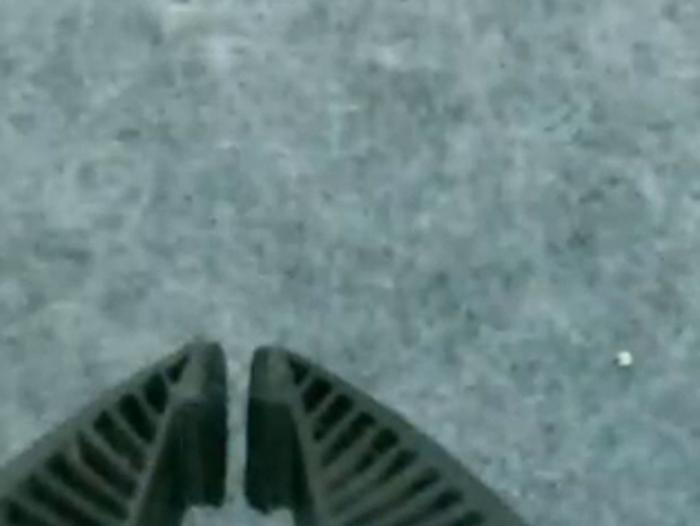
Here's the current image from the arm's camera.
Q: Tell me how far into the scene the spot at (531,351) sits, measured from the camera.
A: around 0.140 metres
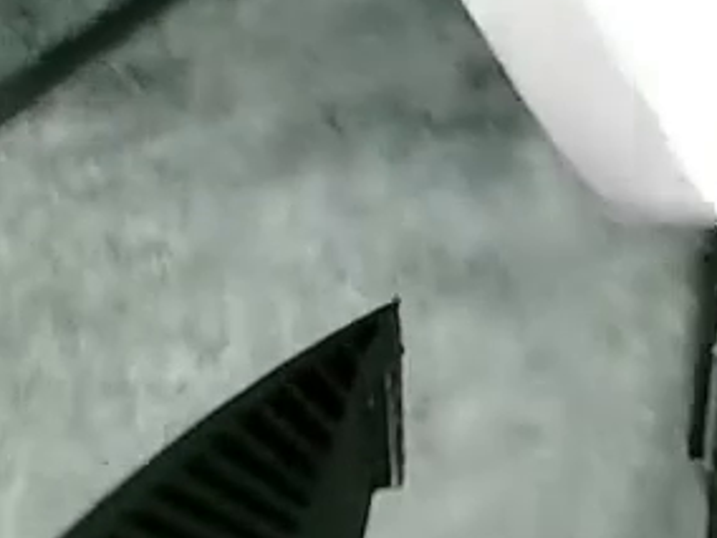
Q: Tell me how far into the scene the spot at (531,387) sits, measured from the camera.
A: around 0.162 metres
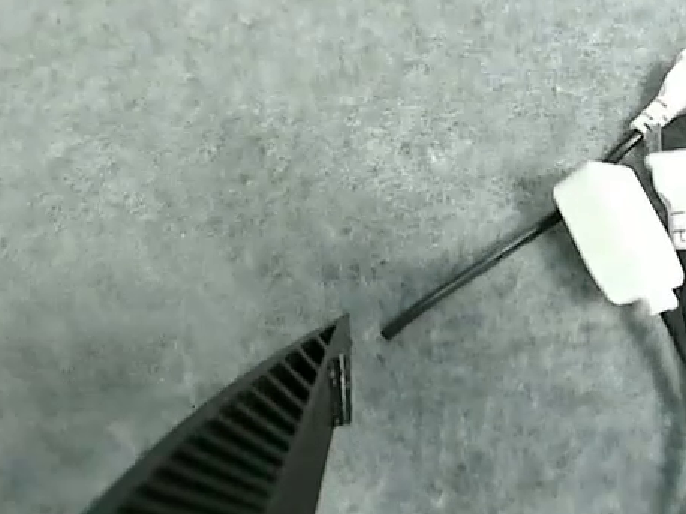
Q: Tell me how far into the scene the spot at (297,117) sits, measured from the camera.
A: around 0.307 metres
